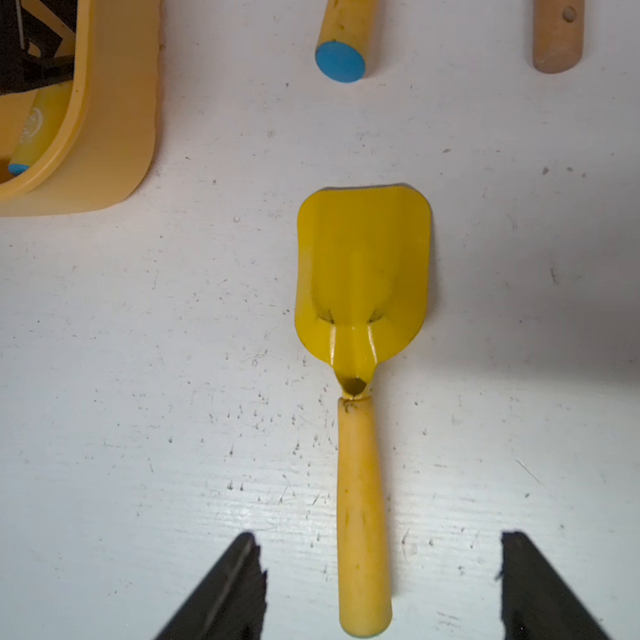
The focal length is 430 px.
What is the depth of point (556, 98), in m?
0.214
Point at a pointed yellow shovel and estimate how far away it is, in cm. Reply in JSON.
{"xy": [364, 228], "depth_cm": 21.1}
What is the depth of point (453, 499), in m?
0.211
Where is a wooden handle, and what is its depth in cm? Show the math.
Pixel: (364, 579)
Edge pixels: (337, 517), (385, 515)
Span in pixels = √((385 - 337)² + (517 - 515)²) = 48 px
Physical span ≈ 2.2 cm
Depth = focal length × physical span / span in pixels = 430 × 2.2 / 48 = 19.7 cm
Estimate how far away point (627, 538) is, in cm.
19.8
